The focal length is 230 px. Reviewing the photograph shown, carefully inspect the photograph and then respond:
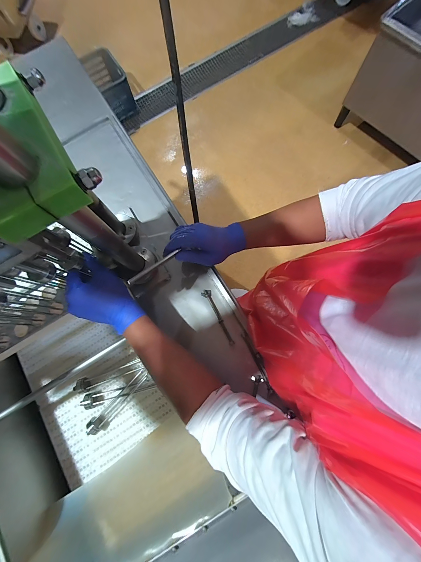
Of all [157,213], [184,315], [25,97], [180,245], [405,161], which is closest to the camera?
[25,97]

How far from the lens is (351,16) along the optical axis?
181.0cm

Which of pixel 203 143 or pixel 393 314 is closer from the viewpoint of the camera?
pixel 393 314

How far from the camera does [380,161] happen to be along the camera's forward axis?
1566 millimetres

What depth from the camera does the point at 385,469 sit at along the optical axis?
6.09 inches

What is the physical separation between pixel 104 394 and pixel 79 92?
808 mm

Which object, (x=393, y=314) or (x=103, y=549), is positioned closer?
(x=393, y=314)

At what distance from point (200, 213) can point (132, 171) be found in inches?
42.48

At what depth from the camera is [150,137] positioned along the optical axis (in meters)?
1.82

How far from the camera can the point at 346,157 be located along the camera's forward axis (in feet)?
5.26

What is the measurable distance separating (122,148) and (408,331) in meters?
0.65

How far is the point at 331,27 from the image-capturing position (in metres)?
1.74

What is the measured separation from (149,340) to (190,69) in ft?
7.71

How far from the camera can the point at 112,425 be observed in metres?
0.57

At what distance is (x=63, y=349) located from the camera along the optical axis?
2.093 feet

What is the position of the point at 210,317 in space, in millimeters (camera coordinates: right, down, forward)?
(0, 75, 471)

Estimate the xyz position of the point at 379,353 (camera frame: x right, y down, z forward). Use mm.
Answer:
(137, 59, 185)

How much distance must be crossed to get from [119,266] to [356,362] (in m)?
0.40

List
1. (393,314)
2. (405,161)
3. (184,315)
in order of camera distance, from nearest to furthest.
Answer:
(393,314) < (184,315) < (405,161)

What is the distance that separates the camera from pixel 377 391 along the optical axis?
7.00 inches

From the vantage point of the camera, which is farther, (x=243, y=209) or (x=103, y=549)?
(x=243, y=209)

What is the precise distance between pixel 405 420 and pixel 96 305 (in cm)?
39.8

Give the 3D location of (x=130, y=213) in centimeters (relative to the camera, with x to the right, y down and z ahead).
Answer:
(-18.4, -15.5, 52.5)
